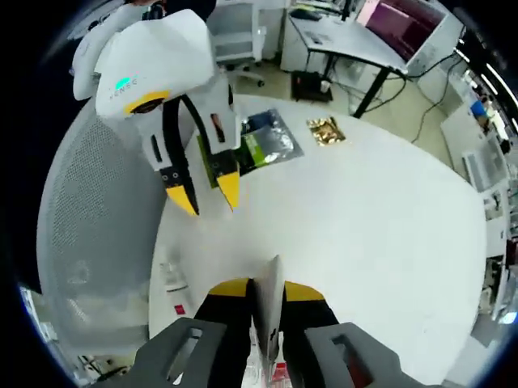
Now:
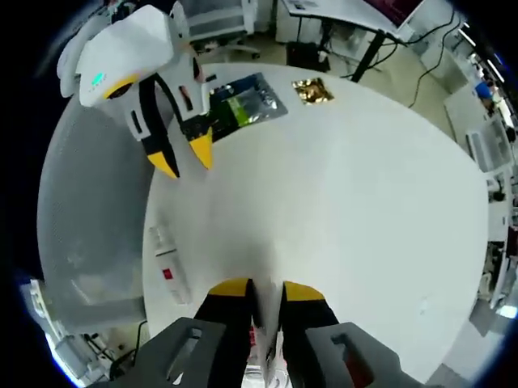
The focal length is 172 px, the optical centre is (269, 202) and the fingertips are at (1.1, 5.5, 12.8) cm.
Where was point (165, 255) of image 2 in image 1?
[177, 291]
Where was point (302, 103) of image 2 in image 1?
[316, 144]
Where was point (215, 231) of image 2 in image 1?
[231, 271]
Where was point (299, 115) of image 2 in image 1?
[314, 157]
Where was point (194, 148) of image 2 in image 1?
[221, 185]
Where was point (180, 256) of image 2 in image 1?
[192, 293]
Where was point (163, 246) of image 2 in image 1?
[174, 282]
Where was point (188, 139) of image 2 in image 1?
[214, 175]
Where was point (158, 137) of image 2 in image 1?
[179, 169]
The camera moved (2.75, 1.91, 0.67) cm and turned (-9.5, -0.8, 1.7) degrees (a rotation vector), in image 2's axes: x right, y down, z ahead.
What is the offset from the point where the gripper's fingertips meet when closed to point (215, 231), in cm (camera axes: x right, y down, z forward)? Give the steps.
In image 1: (231, 271)
Lens distortion: small
With the camera's turn undone = (231, 271) rotated by (9.5, 0.8, -1.7) degrees = (237, 241)
Disparity in x = 237 − 215 = 22 px
Pixels from centre = 237 − 269 = -32 px
Depth = (focal length × move right − pixels from centre × move ahead) ÷ disparity = (172 × 2.75 − (-32) × 0.67) ÷ 22 = (473 − (-21.44)) ÷ 22 = 494.44 ÷ 22 = 22.5 cm
Right of the camera ≈ -7.4 cm
Down from the camera ≈ 4.1 cm
Offset = (right, down, depth) − fingertips = (-7.4, 4.1, 22.5) − (1.1, 5.5, 12.8) = (-8.5, -1.4, 9.7) cm
Would the fingertips close on that exact spot? no
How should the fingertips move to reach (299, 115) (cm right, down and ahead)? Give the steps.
In image 1: (314, 157)
Lens distortion: too large to triangulate
Estimated depth ≈ 25.3 cm
Right of the camera ≈ 5.0 cm
Down from the camera ≈ -14.1 cm
Offset = (right, down, depth) − fingertips = (5.0, -14.1, 25.3) − (1.1, 5.5, 12.8) = (3.9, -19.6, 12.5) cm
Would the fingertips close on that exact spot? no
